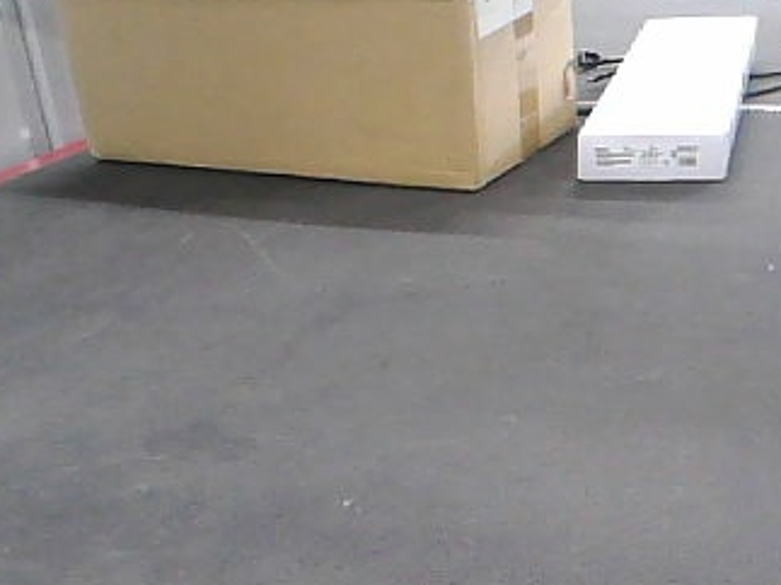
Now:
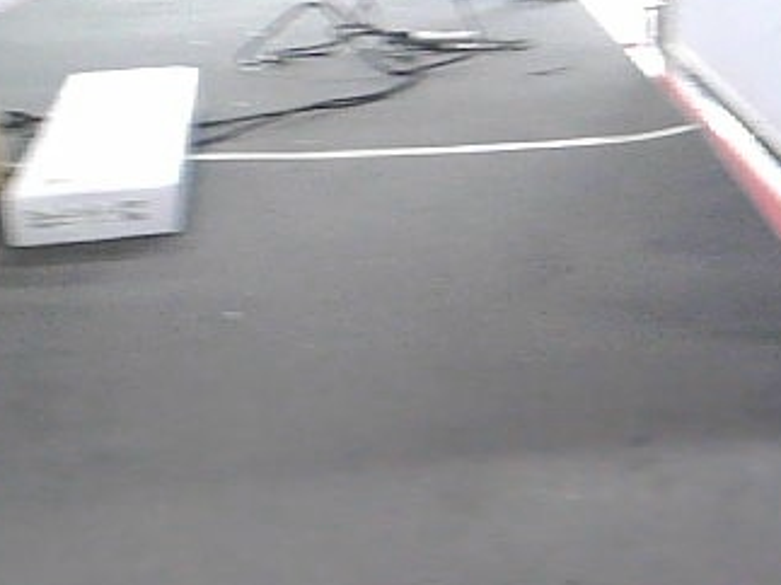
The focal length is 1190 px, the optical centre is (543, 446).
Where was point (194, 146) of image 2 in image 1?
[748, 96]
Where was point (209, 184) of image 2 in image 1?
[758, 136]
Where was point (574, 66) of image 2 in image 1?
out of view
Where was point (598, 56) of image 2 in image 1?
out of view
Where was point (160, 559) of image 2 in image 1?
[687, 494]
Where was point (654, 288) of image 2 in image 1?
out of view
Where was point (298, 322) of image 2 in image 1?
out of view
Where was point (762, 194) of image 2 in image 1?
out of view
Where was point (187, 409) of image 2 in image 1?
[722, 354]
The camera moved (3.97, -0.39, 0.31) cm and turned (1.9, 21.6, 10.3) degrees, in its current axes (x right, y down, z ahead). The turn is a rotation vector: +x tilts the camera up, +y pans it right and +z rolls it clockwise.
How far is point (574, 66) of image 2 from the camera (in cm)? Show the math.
In image 1: out of view, so can't triangulate
Estimated depth ≈ 174.5 cm
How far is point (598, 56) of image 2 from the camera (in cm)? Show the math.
In image 1: out of view, so can't triangulate
Estimated depth ≈ 179.8 cm
